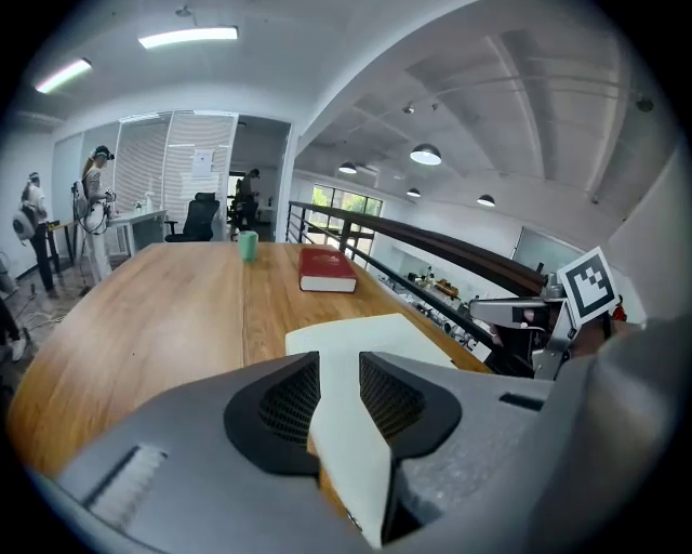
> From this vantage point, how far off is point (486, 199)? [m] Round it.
~3.3 metres
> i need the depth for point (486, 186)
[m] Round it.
~4.1 metres
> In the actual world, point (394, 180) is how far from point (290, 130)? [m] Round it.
~3.9 metres
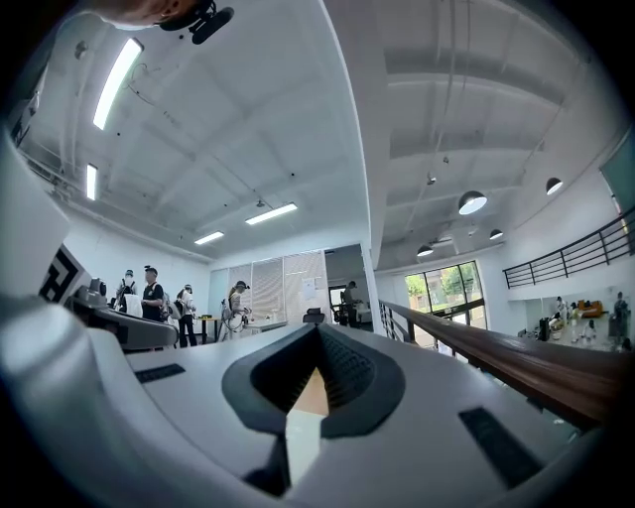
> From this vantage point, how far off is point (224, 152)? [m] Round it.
~2.2 metres
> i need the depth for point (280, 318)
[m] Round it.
~3.3 metres
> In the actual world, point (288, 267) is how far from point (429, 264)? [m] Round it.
~5.1 metres
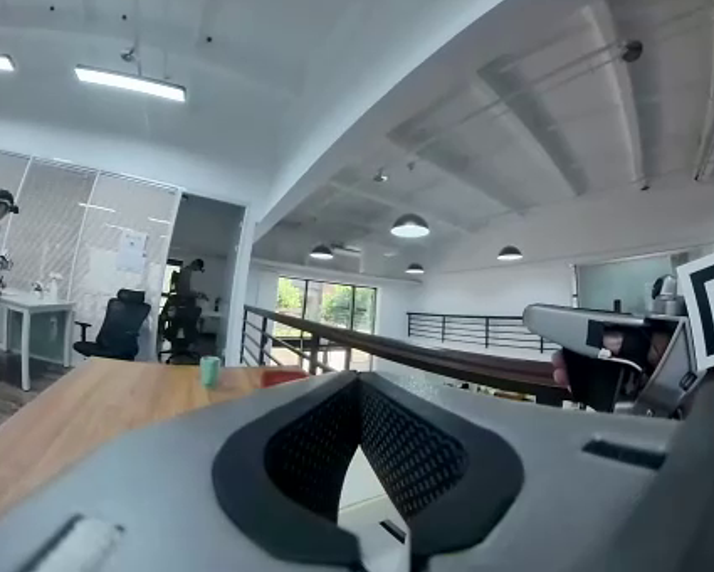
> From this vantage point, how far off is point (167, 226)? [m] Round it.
~2.6 metres
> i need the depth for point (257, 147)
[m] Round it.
~3.2 metres
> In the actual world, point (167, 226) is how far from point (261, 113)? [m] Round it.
~2.0 metres
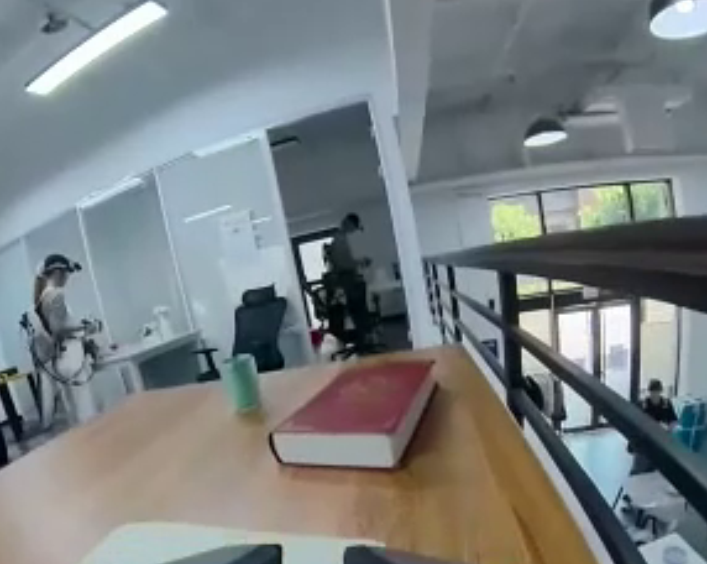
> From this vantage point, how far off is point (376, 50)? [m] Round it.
~2.9 metres
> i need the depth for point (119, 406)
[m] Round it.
~0.9 metres
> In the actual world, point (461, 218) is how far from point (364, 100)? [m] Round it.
~3.3 metres
